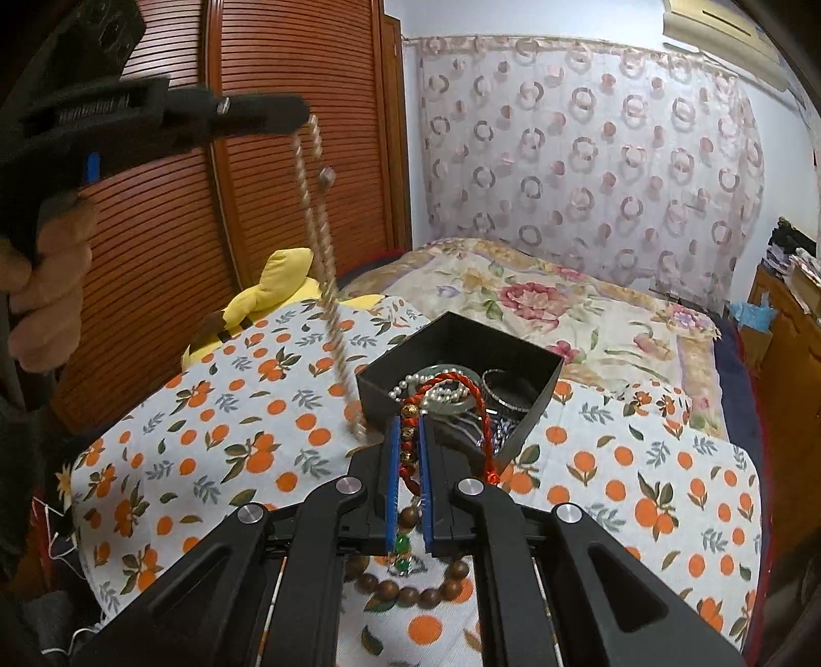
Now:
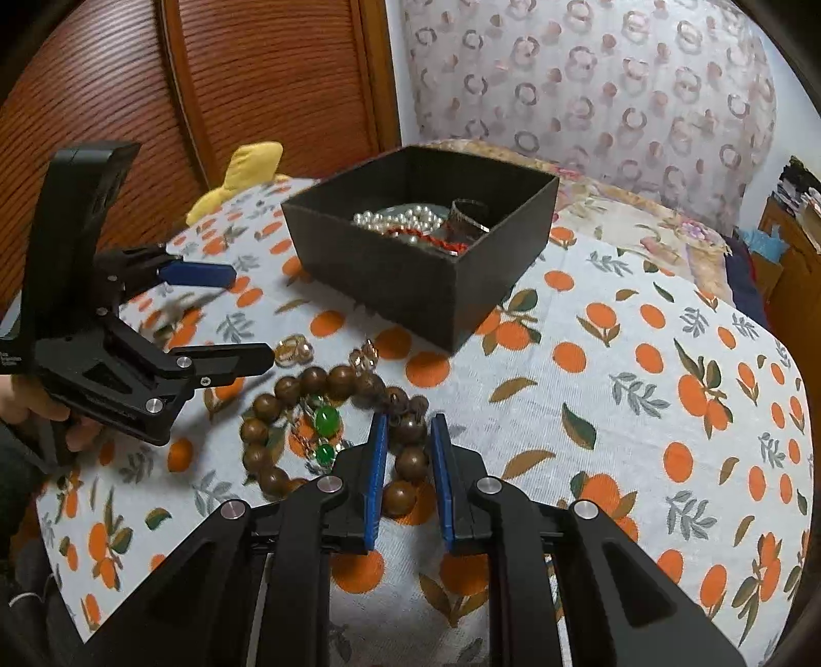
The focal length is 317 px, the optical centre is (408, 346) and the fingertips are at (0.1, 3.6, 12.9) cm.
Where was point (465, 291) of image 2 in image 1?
[496, 463]
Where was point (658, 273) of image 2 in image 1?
[634, 415]
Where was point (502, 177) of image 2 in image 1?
[521, 353]
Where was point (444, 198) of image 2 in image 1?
[472, 362]
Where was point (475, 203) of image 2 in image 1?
[497, 371]
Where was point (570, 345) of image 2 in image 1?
[560, 487]
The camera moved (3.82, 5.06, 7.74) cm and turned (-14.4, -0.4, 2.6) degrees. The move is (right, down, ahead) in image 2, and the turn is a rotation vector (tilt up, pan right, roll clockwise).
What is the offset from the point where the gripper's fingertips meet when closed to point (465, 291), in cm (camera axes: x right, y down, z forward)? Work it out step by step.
Match in image 1: (496, 463)
Lens distortion: too large to triangulate
Depth ~ 13.0 cm
Right of the camera = (x - centre x) * depth / focal length = (465 - 408) * 13.0 / 317 = 2.3 cm
Down from the camera = (y - centre y) * depth / focal length = (291 - 346) * 13.0 / 317 = -2.3 cm
From the fingertips = (right, down, depth) - fingertips = (2.3, -2.3, 13.0) - (0.1, 3.6, 12.9) = (2.2, -5.9, 0.1) cm
Is that point where the fingertips would close? no
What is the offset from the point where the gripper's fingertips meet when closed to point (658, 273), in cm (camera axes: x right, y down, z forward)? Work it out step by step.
Match in image 1: (634, 415)
Lens distortion: too large to triangulate
Depth ~ 18.5 cm
Right of the camera ~ 19.4 cm
Down from the camera ~ -5.7 cm
From the fingertips = (right, down, depth) - fingertips = (19.4, -5.7, 18.5) - (0.1, 3.6, 12.9) = (19.3, -9.3, 5.6) cm
Is that point where the fingertips would close? no
